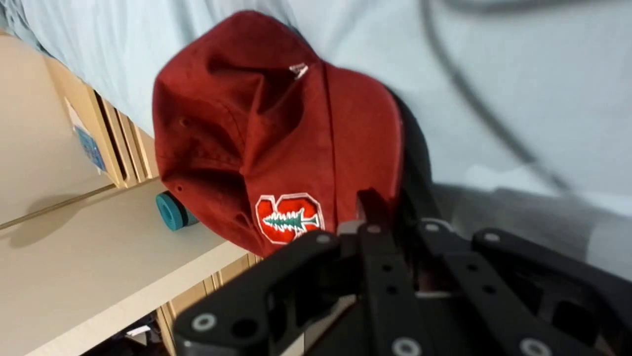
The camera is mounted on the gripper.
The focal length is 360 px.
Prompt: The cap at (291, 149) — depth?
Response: Roughly 19.3 cm from the viewpoint.

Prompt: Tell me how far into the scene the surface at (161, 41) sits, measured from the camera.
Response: That's 33.8 cm.

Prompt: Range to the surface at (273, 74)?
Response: Estimated at 19.8 cm.

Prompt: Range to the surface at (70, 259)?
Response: 124.9 cm.

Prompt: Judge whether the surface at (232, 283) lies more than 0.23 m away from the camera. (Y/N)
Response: N

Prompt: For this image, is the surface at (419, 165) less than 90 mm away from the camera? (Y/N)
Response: N

